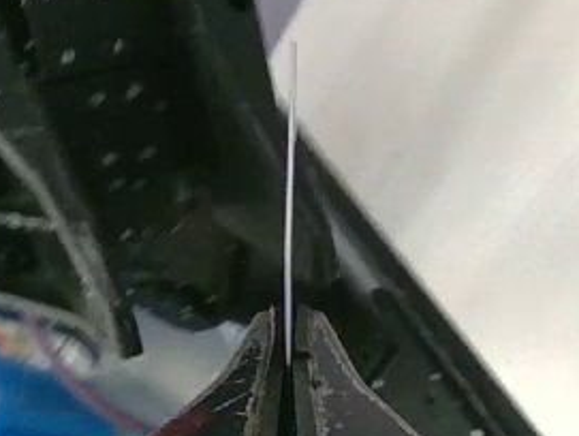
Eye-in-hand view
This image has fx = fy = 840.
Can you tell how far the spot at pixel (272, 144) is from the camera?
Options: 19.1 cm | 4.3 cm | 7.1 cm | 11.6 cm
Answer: 19.1 cm
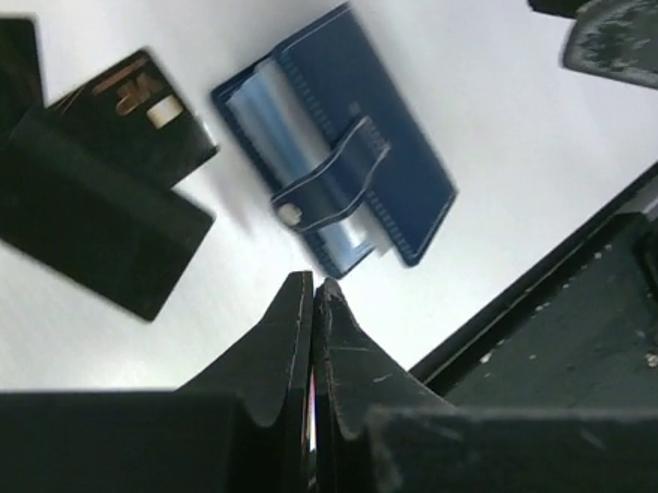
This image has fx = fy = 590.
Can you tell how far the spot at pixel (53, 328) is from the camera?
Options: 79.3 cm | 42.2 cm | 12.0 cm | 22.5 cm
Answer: 22.5 cm
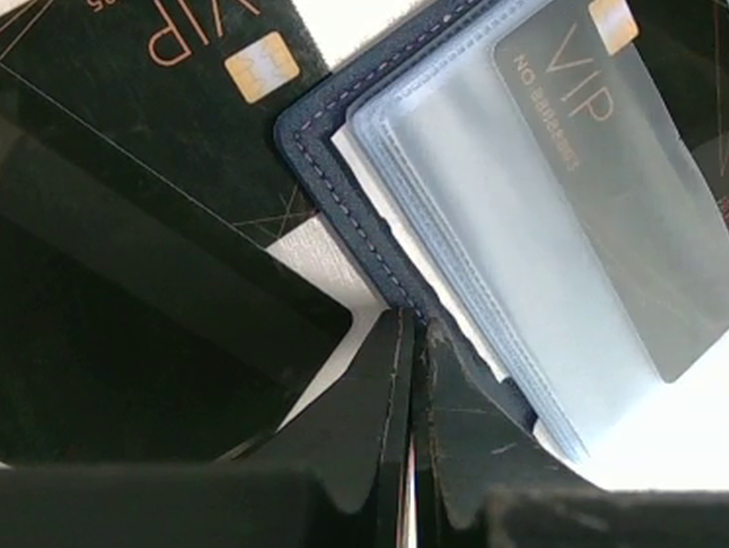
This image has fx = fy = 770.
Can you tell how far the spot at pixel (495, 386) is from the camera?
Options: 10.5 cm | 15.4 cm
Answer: 15.4 cm
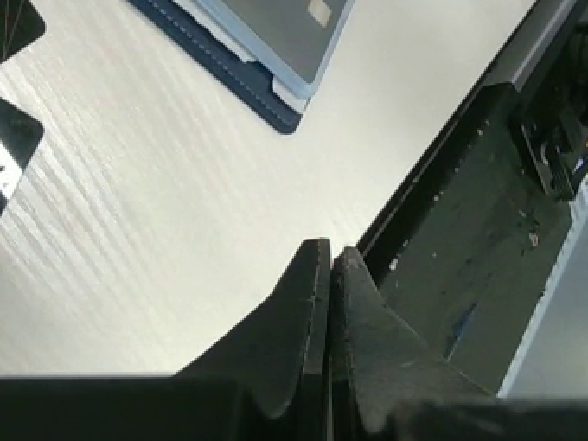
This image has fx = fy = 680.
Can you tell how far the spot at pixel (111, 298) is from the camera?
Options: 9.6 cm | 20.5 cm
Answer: 20.5 cm
